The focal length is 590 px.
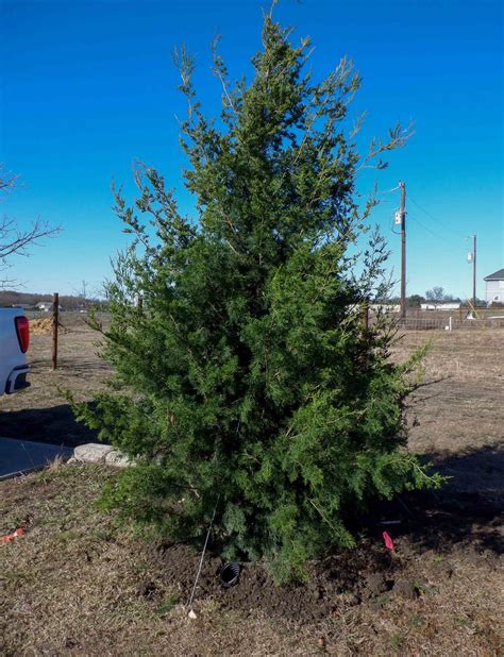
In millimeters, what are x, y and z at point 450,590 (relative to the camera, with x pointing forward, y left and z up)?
(3268, -1091, -1441)

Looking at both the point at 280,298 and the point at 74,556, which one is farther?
the point at 74,556

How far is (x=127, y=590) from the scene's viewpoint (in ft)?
10.7

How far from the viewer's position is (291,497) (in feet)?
10.3

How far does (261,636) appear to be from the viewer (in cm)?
286

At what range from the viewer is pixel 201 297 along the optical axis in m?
3.36

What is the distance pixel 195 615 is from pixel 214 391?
1132 millimetres

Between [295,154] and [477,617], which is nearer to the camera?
[477,617]

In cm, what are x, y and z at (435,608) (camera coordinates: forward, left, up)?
(309, -95, -146)

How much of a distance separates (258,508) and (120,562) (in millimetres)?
912

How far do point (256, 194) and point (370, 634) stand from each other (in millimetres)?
2436

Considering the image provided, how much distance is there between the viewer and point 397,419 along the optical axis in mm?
3467

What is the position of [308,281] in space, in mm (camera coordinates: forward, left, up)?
(3080, -295, 245)

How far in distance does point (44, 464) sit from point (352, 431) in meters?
3.41

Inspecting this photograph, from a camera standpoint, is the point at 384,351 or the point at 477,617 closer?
the point at 477,617

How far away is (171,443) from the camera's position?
3281 millimetres

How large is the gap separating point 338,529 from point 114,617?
4.03ft

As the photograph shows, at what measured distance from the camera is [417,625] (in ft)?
9.65

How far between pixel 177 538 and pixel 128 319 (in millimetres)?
1309

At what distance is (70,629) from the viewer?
294 cm

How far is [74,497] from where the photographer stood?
181 inches
